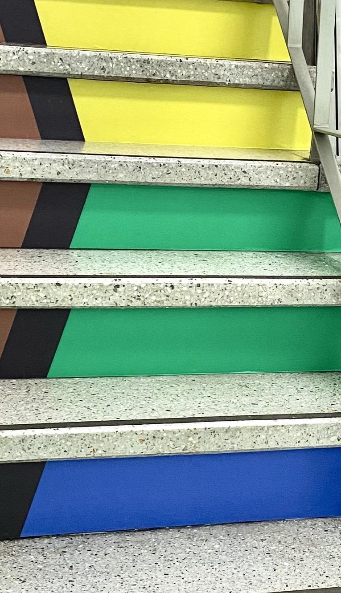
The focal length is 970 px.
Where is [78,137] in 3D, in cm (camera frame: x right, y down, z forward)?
(-19, -33, 204)

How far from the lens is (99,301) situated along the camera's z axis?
1.62 metres

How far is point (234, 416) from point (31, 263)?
46 cm

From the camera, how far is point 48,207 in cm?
181

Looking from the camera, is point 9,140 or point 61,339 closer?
point 61,339

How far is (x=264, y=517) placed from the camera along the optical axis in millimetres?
1575

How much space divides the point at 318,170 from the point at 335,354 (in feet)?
1.21

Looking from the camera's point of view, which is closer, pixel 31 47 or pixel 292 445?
pixel 292 445

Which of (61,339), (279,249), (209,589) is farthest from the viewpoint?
(279,249)

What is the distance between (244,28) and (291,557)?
1.28 m

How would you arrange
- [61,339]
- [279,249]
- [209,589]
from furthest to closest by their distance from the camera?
[279,249] > [61,339] > [209,589]

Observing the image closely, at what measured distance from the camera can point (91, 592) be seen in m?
1.29

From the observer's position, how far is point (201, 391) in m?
1.64

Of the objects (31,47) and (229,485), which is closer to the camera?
(229,485)

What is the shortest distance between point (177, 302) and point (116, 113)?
1.88ft

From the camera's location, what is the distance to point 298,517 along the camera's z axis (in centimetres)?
160

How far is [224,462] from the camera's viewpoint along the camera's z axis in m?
1.52

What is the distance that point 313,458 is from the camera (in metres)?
1.56

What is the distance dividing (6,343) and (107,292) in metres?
0.19

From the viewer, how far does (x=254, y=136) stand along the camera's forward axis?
7.10 feet

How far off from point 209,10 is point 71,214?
0.68 metres

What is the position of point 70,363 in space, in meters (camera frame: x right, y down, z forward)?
(-0.17, 0.12, 1.67)

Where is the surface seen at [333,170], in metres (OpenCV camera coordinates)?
(0.31, -0.24, 1.88)
